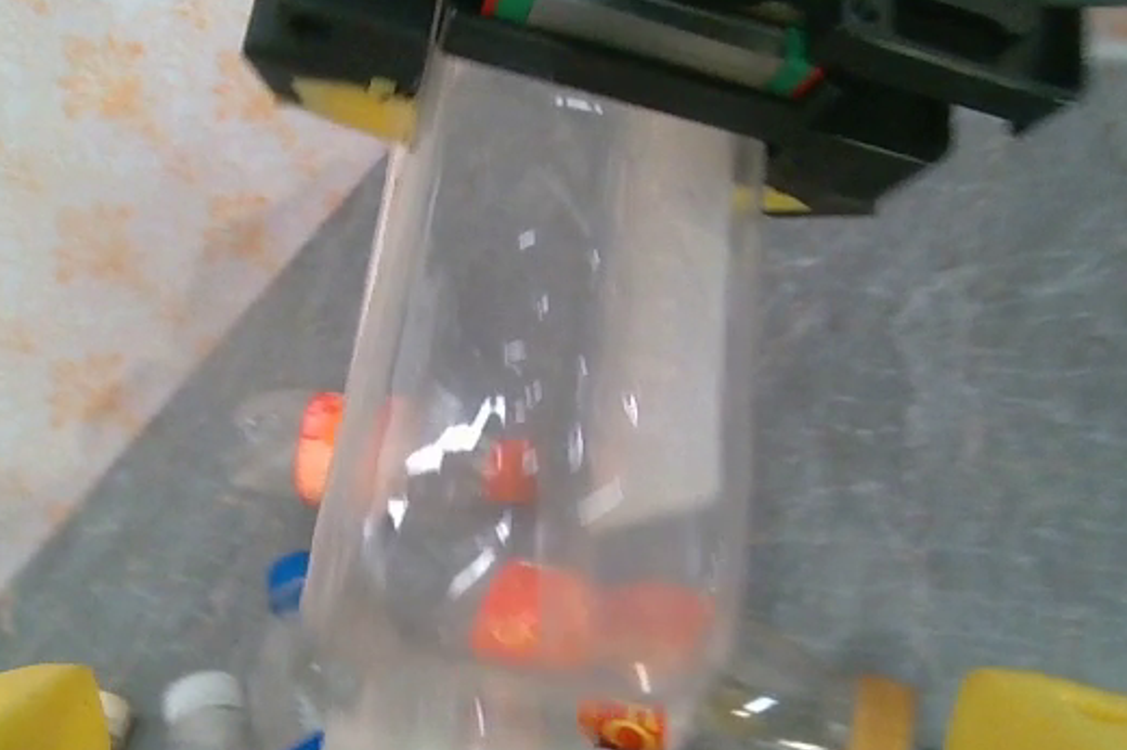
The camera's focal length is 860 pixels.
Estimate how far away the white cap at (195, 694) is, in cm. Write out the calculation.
Real size: about 3.2 cm
Opposite edges: (162, 702), (238, 685)
Size in the image = sqrt((238 - 162)^2 + (702 - 685)^2) = 78 px
Depth = focal length * real size / size in the image = 860 * 3.2 / 78 = 35.3 cm
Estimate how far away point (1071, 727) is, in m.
0.075
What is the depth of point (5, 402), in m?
0.503
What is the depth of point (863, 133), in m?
0.108
